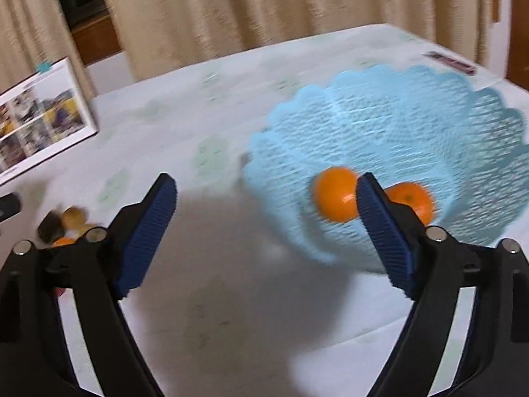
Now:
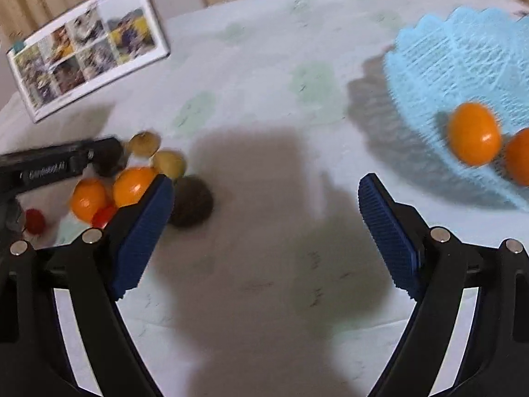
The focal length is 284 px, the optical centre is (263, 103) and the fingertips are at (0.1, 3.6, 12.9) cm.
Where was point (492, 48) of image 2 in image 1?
[379, 104]
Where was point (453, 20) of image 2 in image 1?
[335, 85]
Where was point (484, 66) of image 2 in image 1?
[371, 122]
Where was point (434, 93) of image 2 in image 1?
[314, 159]
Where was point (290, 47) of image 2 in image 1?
[197, 123]
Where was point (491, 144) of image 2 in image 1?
[353, 204]
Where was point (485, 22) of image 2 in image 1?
[370, 81]
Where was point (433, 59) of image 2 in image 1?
[314, 127]
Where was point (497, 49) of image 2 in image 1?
[386, 104]
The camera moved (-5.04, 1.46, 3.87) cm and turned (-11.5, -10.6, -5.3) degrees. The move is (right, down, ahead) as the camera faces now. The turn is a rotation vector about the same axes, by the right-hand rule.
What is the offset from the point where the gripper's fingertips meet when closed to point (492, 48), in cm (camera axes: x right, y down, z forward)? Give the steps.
Match in image 1: (379, 104)
Lens distortion: too large to triangulate
Estimated depth ≈ 19.7 cm
Right of the camera ≈ 21.4 cm
Down from the camera ≈ -5.2 cm
From the fingertips = (right, down, depth) - fingertips = (21.4, -5.2, 19.7) - (0.1, 3.6, 12.9) = (21.3, -8.8, 6.8) cm
Between the fingers? no
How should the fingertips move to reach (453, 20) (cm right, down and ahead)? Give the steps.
Match in image 1: (335, 85)
Lens distortion: too large to triangulate
Estimated depth ≈ 20.8 cm
Right of the camera ≈ 17.4 cm
Down from the camera ≈ -7.6 cm
From the fingertips = (right, down, depth) - fingertips = (17.4, -7.6, 20.8) - (0.1, 3.6, 12.9) = (17.3, -11.2, 7.9) cm
Between the fingers? no
